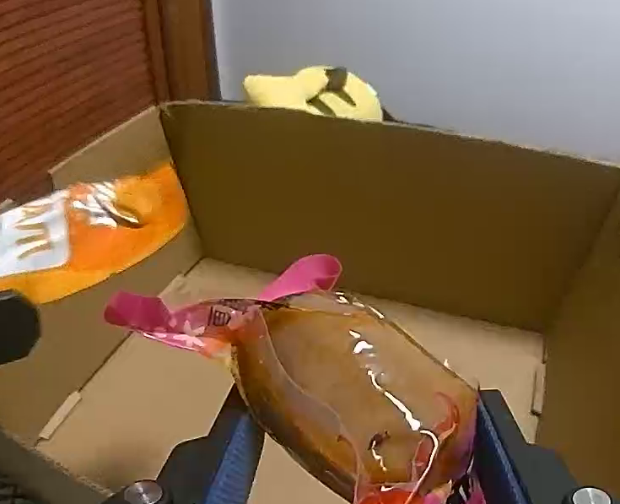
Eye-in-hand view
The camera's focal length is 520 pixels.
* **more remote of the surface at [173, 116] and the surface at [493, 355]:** The surface at [173, 116]
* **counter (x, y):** Not in view
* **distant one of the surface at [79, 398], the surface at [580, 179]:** The surface at [79, 398]
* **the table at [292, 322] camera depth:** Table not found
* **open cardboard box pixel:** [404, 175]
